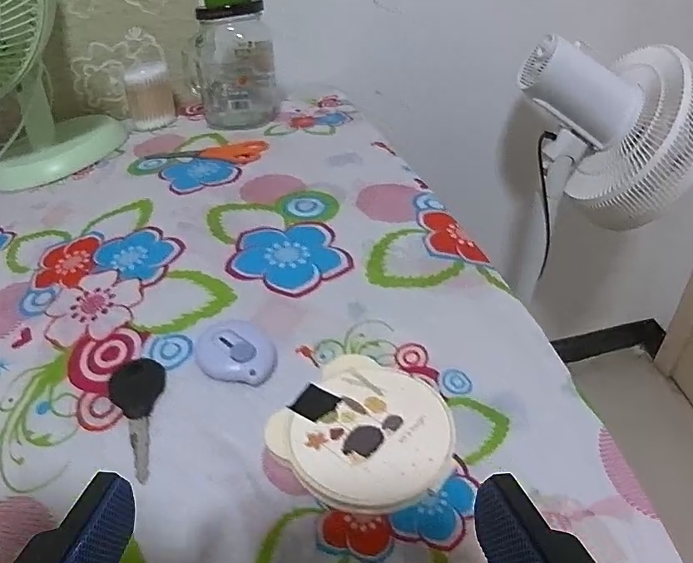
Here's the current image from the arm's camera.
The direct distance between the car key at (138,397) and the small lilac round gadget at (236,354) works out to 5.4 centimeters.
Comparing the round cream tin at (361,439) and the white standing fan at (623,131), the smaller distance from the camera belongs to the round cream tin.
Relative to the camera, the small lilac round gadget at (236,354) sits at a depth of 24.6 centimeters.
The vector from the round cream tin at (361,439) to the surface at (193,252) has a length of 19.4 centimeters.
For the surface at (320,547) versus the car key at (138,397), closer to the camera is the surface at (320,547).
The surface at (212,365) appears at a camera distance of 24.6 centimeters.
Of the surface at (346,552) and the surface at (193,252), the camera is farther from the surface at (193,252).
Relative to the camera, the surface at (542,215) sits at a depth of 90.1 centimeters.
